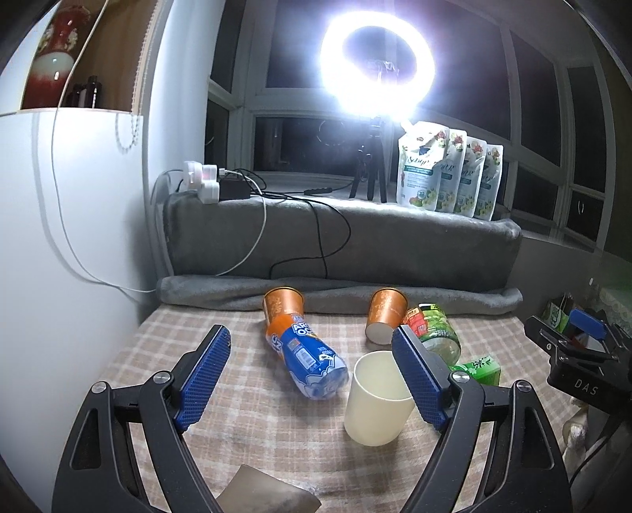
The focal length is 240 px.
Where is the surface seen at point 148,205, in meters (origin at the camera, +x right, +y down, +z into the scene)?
(-0.352, -0.123, 0.430)

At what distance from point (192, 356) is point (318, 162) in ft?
3.96

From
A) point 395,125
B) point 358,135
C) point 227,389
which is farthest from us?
point 358,135

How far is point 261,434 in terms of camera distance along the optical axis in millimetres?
223

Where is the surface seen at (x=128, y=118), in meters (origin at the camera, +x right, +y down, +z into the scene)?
(-0.342, -0.271, 0.297)

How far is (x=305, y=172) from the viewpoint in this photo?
1180 millimetres

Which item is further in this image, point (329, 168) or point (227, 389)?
point (329, 168)

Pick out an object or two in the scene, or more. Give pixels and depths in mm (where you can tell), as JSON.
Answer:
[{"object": "glowing ring light", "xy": [375, 59]}, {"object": "plain cream paper cup", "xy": [377, 399], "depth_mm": 181}, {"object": "rolled grey blanket", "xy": [356, 296], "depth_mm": 449}, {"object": "blue-and-orange plastic bottle", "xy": [306, 355], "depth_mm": 278}, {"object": "orange paper cup", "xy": [283, 306], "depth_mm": 371}]

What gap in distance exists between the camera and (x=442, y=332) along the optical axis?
28.5 cm

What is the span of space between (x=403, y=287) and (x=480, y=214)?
0.35 meters

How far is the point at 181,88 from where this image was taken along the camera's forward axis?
43.8 centimetres

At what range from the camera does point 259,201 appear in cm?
43.5

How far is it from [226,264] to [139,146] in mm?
319

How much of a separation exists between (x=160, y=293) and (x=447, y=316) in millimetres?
599

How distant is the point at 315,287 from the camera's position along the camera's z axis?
465 millimetres

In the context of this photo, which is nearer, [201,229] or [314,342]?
[314,342]

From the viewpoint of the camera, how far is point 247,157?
1.08 m

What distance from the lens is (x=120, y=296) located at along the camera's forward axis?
362 millimetres
